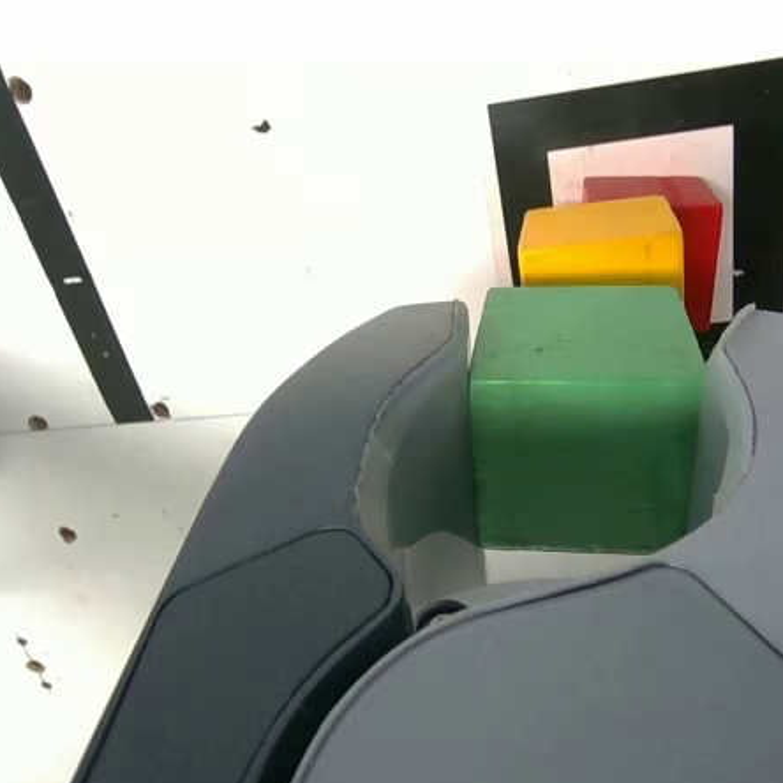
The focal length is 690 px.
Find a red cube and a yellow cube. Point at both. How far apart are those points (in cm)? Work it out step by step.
Red cube: pixel (697, 208), depth ≈ 20.0 cm
Yellow cube: pixel (623, 240), depth ≈ 16.3 cm
Gap across the image ≈ 3.4 cm
Depth gap = 20.0 − 16.3 = 3.7 cm
Straight-line distance = √(gap across the image² + depth gap²) = √(3.4² + 3.7²) = 5.0 cm
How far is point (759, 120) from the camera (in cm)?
22.4
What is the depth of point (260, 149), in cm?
24.7
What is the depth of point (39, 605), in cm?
37.6
